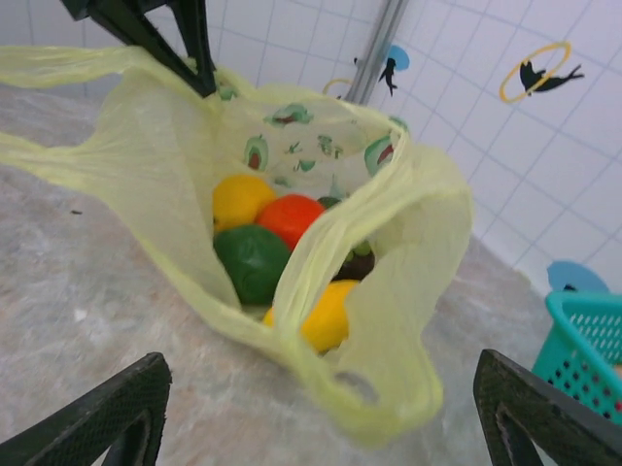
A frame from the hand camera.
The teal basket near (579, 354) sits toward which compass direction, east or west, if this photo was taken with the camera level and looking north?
east
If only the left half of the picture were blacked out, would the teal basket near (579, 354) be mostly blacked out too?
no
